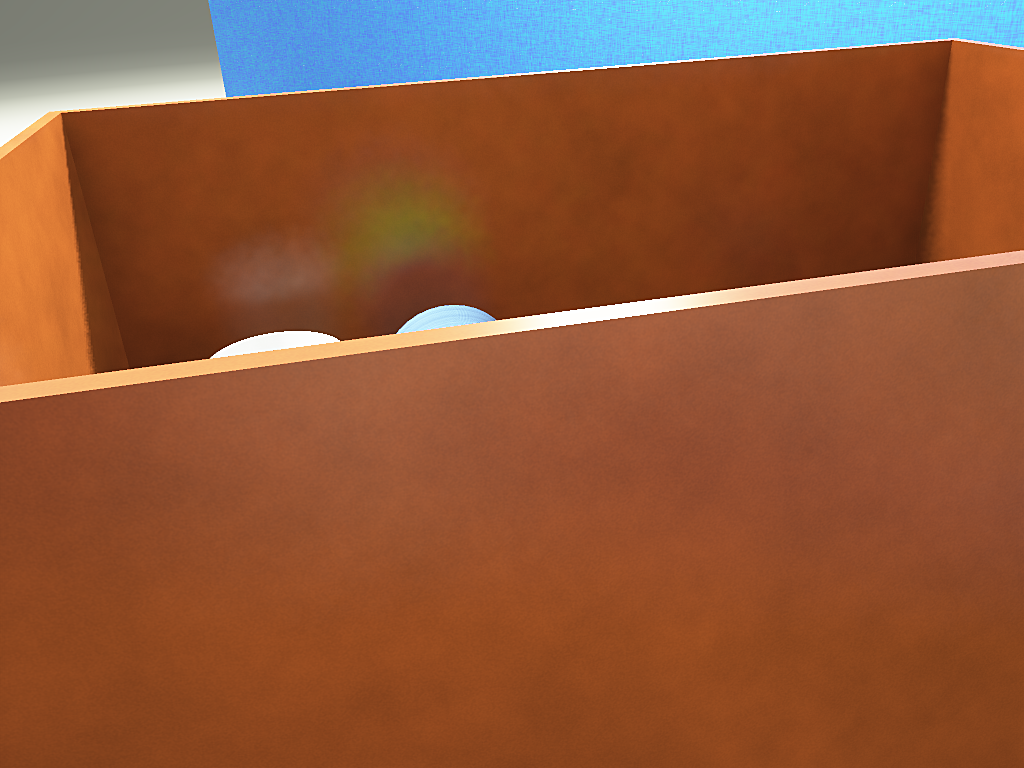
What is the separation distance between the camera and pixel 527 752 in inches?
10.33

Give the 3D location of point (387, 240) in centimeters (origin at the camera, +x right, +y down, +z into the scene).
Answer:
(-8.3, -9.5, 58.7)

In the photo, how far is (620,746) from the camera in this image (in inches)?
10.66

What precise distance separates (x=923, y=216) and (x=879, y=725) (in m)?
0.49

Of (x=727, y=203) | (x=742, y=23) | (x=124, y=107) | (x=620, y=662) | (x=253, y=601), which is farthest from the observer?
(x=742, y=23)

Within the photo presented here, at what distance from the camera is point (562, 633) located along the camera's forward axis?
9.64 inches

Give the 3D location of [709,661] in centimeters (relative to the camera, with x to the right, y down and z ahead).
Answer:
(5.9, 8.3, 26.3)

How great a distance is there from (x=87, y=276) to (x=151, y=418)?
1.227 ft

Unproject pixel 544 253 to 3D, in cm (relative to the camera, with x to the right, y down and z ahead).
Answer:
(2.3, -9.1, 61.7)

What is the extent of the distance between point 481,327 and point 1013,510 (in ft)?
0.58

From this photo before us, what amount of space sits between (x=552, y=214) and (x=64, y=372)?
0.32 meters

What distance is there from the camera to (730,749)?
283 mm

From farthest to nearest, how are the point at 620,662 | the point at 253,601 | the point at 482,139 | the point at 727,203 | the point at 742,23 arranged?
1. the point at 742,23
2. the point at 727,203
3. the point at 482,139
4. the point at 620,662
5. the point at 253,601

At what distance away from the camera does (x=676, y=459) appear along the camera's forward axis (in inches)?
8.96

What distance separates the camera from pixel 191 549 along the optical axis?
8.13 inches

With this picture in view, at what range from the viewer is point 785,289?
0.712 ft

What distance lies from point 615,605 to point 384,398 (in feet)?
0.30

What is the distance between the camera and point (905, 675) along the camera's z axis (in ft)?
0.94

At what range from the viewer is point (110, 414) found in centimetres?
18.8

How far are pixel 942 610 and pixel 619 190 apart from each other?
0.40 m

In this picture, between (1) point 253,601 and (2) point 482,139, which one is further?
(2) point 482,139

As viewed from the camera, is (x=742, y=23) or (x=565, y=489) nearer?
(x=565, y=489)

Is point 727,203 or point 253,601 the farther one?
point 727,203
